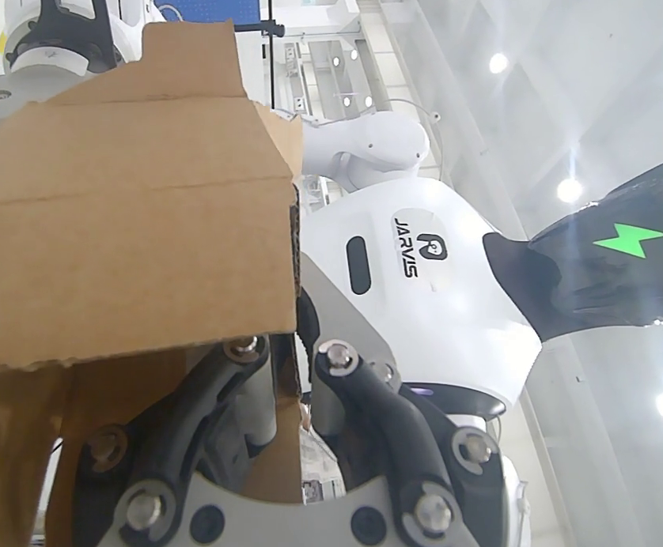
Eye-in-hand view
Prompt: i need the depth for the spot at (657, 495)
(in m) No need to be exact. Answer in JSON.
Response: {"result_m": 3.6}

Prompt: For this image, determine the depth of the spot at (662, 54). (in m) No need to be exact. Answer in JSON.
Response: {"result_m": 3.1}

Prompt: Estimate depth: the spot at (642, 5). (in m) No need to be exact. Answer in JSON.
Response: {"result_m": 3.1}

Prompt: What is the distance between the spot at (657, 495) and the spot at (568, 29), measured point to point? (in m) No need to be exact. Answer in JSON.
Response: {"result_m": 4.5}

